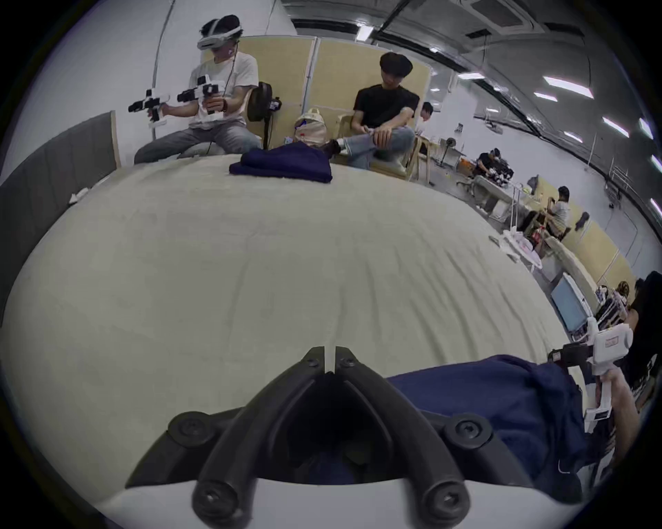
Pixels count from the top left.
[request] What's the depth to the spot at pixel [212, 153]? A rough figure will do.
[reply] About 82 centimeters
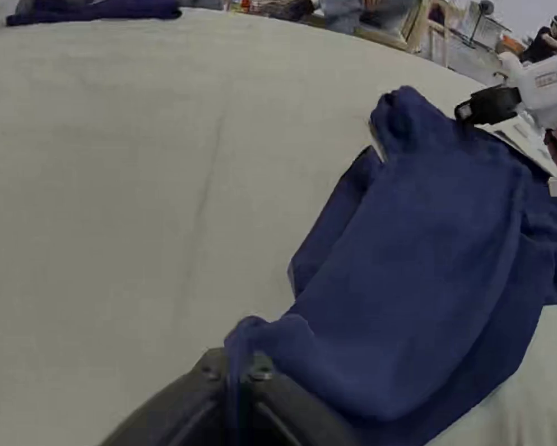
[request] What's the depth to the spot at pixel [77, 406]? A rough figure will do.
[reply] About 15 centimeters
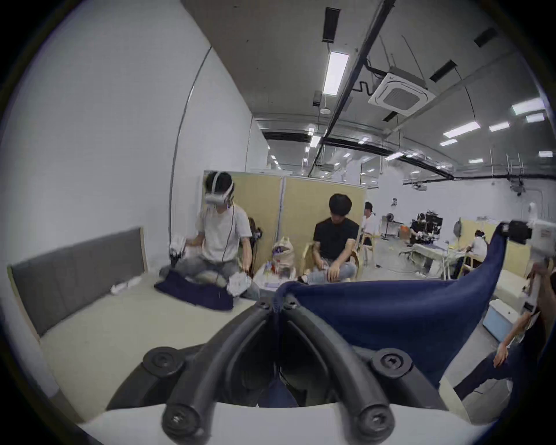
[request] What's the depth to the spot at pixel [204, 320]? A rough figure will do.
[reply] About 74 centimeters
